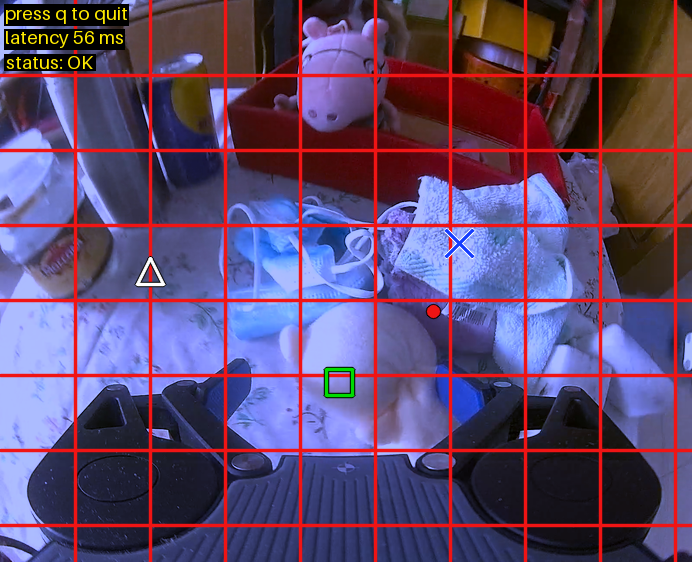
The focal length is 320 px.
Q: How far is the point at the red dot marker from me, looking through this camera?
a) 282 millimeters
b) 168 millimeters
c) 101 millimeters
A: b
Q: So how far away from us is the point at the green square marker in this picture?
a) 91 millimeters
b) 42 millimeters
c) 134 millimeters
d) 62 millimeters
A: c
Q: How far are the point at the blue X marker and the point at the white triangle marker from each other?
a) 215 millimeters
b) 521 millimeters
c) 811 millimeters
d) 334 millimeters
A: a
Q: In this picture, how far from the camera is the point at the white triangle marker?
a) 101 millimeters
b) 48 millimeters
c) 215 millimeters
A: c
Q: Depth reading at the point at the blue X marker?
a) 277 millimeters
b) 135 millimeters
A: b
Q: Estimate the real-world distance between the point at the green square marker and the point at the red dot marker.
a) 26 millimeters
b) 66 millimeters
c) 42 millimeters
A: b
